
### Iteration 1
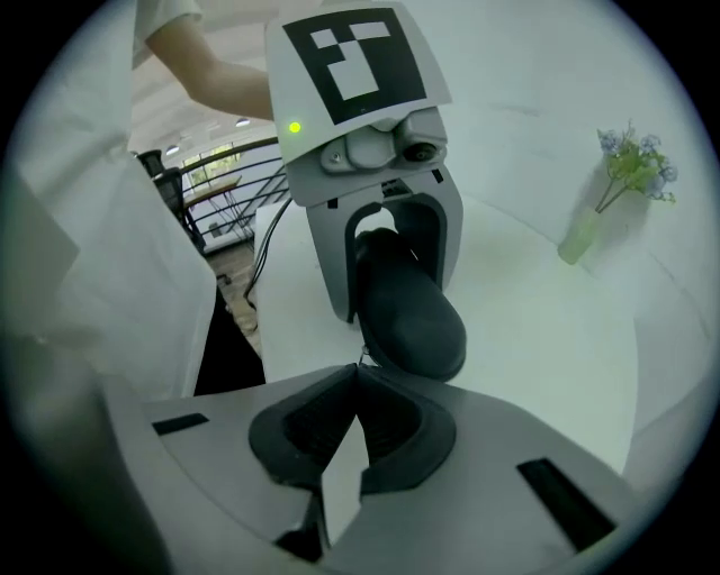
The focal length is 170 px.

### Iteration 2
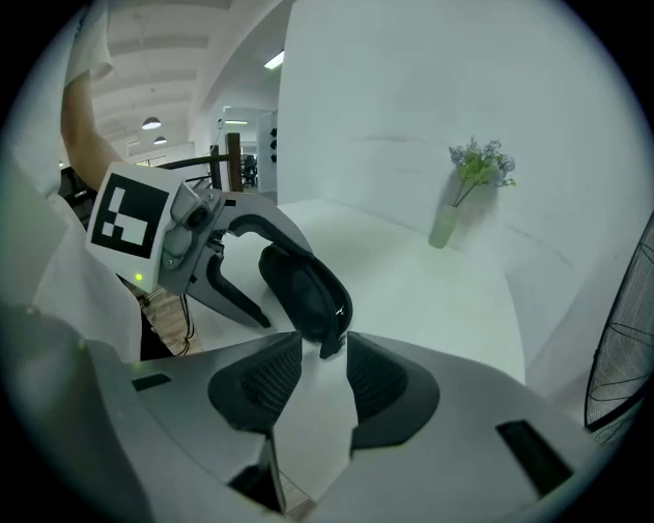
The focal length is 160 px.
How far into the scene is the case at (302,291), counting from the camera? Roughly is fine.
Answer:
From the viewpoint of this photo, the case at (302,291) is 6 inches away.
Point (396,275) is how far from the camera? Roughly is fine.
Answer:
From where the picture was taken, point (396,275) is about 11 inches away.
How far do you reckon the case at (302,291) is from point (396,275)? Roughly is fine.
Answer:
Between the case at (302,291) and point (396,275), the distance is 8 inches.
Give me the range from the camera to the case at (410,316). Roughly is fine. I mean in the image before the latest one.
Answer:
The range from the camera to the case at (410,316) is 4 inches.
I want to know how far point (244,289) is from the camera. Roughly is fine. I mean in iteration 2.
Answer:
The depth at point (244,289) is 9 inches.
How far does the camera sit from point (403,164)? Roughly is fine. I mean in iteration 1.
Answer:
Point (403,164) appears at a camera distance of 4 inches.
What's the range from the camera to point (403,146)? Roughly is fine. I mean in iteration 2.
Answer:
From where the picture was taken, point (403,146) is about 16 inches away.
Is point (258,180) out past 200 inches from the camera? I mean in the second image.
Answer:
no
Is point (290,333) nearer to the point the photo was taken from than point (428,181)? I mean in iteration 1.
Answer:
no
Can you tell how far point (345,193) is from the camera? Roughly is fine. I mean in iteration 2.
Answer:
The distance from the camera to point (345,193) is 24 inches.
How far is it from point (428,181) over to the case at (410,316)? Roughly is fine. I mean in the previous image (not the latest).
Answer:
The actual distance between point (428,181) and the case at (410,316) is close to 4 inches.
